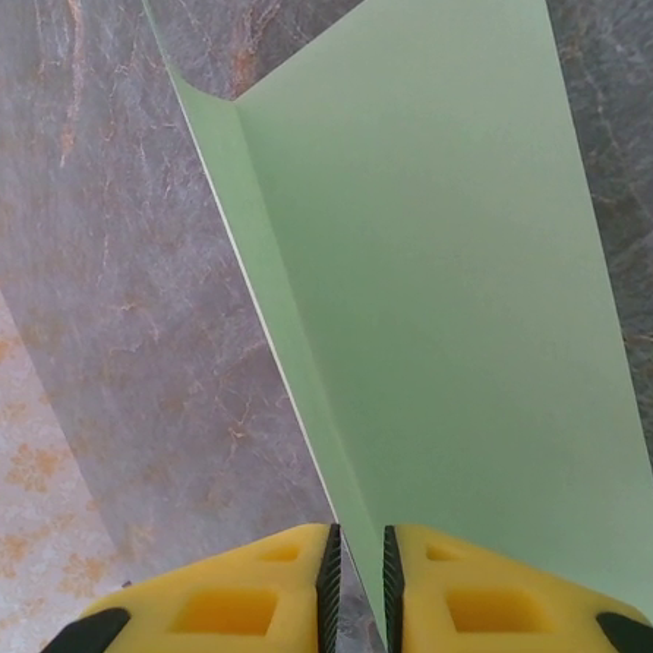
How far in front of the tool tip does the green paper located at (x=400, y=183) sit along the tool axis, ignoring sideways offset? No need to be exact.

2in forward.

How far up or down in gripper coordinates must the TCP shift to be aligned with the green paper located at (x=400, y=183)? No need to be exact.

2in up.

